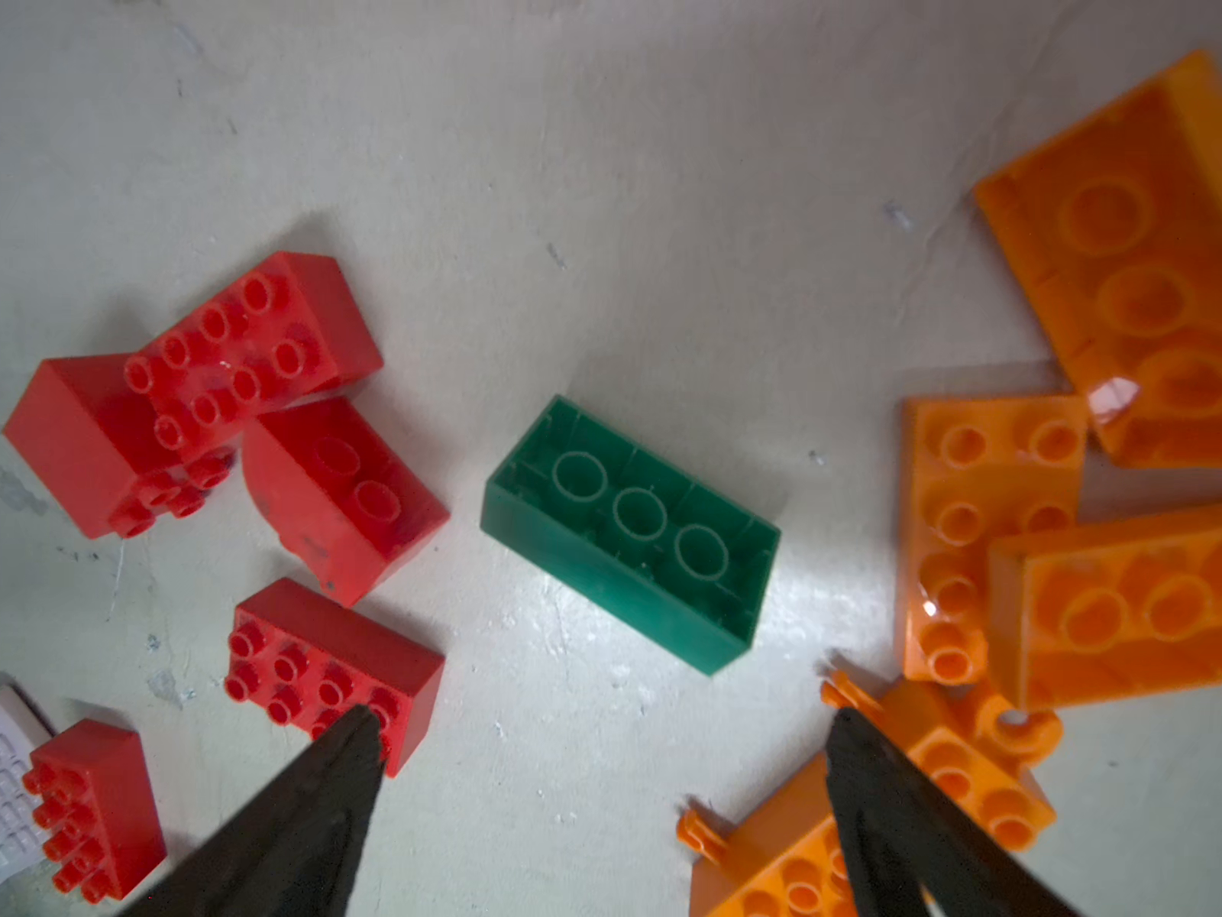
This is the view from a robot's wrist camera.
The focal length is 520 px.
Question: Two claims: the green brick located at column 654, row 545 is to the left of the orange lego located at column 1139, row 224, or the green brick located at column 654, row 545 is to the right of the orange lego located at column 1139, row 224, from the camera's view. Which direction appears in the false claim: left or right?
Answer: Right.

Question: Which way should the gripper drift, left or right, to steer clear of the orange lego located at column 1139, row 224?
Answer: Left.

